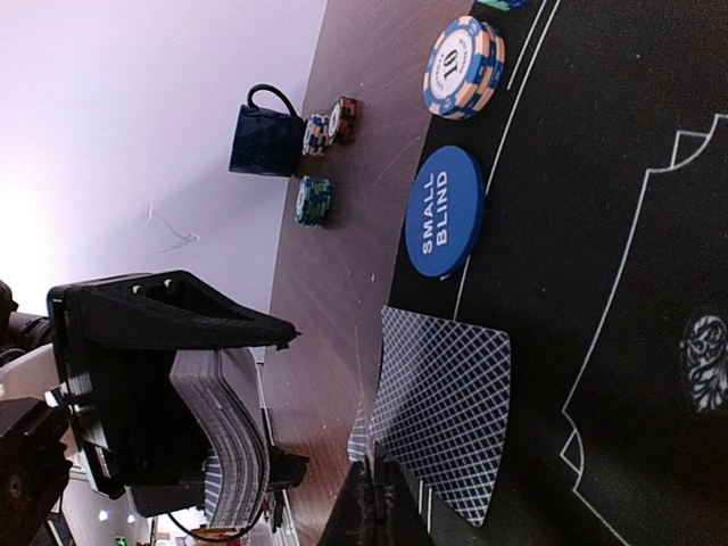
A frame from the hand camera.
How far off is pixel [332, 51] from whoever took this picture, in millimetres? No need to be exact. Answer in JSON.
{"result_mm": 378}
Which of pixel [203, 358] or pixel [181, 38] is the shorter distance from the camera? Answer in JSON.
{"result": "pixel [203, 358]"}
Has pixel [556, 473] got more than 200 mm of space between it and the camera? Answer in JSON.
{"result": false}
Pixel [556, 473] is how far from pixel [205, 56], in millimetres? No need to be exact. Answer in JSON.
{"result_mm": 636}
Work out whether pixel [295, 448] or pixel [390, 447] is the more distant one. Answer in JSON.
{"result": "pixel [295, 448]"}
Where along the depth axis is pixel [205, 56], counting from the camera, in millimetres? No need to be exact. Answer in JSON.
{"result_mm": 493}
